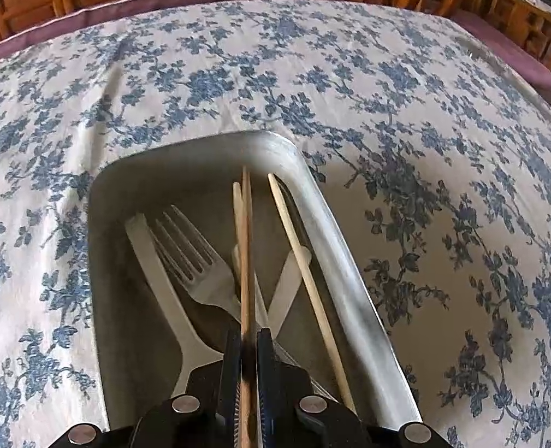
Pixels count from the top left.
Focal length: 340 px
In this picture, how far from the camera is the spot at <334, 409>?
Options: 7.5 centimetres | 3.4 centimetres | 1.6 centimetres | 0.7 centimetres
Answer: 7.5 centimetres
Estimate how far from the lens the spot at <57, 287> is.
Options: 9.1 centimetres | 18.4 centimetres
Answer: 18.4 centimetres
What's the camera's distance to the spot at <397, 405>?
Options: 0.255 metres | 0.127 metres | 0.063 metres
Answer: 0.127 metres
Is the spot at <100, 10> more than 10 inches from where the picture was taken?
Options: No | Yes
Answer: Yes
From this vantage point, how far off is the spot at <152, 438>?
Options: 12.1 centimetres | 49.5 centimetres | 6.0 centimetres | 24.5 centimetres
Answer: 6.0 centimetres
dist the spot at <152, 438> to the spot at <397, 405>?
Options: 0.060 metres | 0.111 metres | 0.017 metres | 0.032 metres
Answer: 0.111 metres
